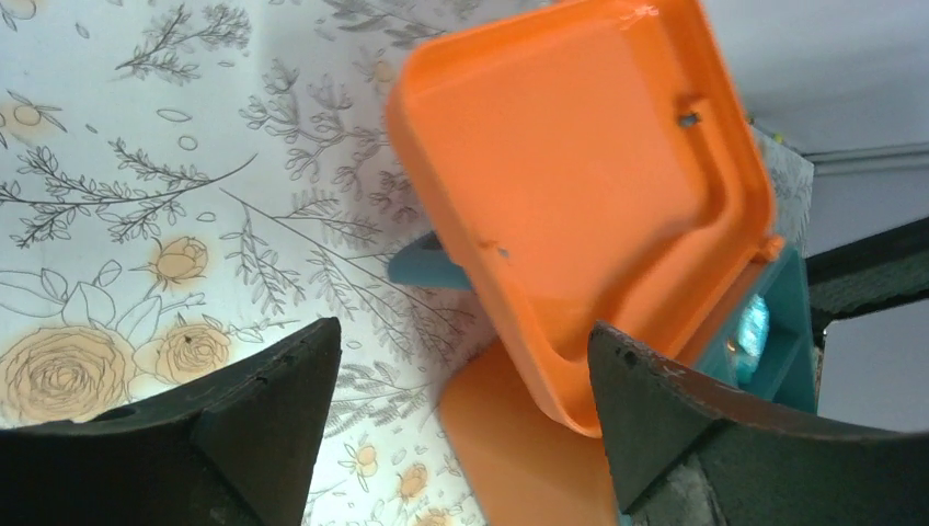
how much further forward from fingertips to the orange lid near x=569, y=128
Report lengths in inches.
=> 4.5 inches
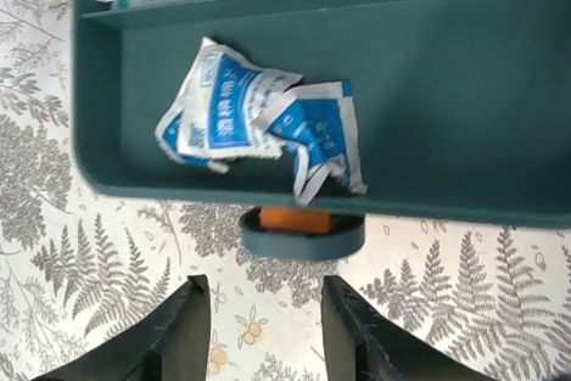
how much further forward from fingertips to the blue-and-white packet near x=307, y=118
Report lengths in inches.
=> 2.6 inches
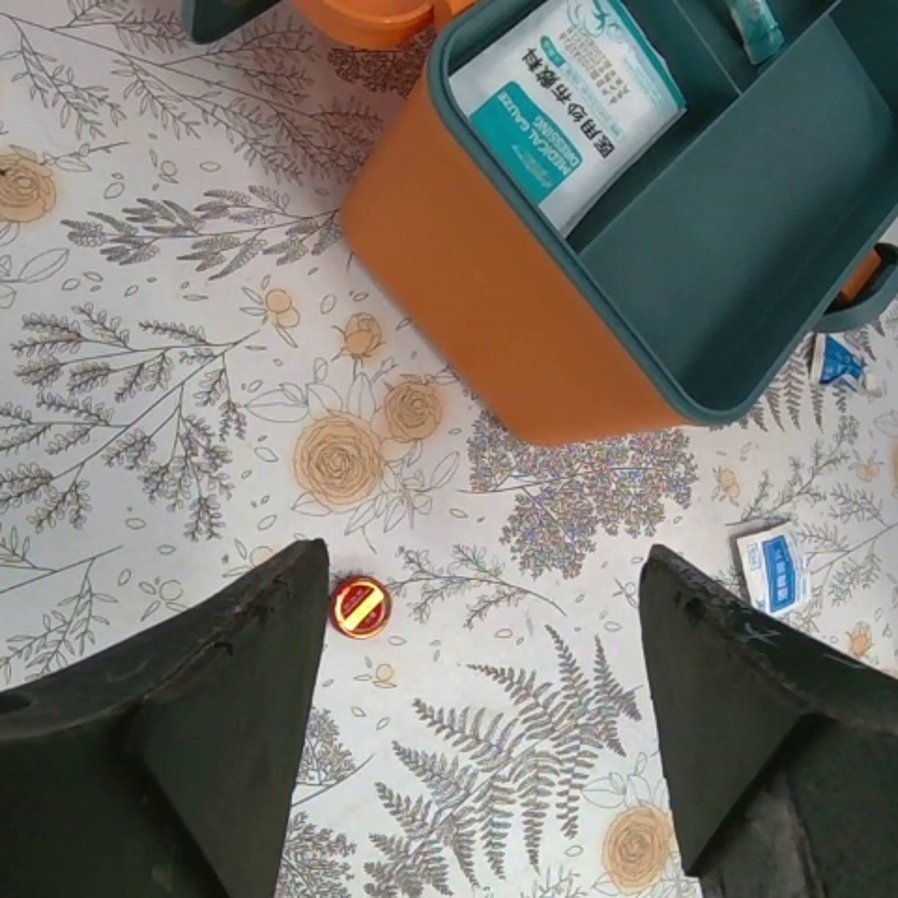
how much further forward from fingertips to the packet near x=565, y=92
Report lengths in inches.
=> 7.4 inches
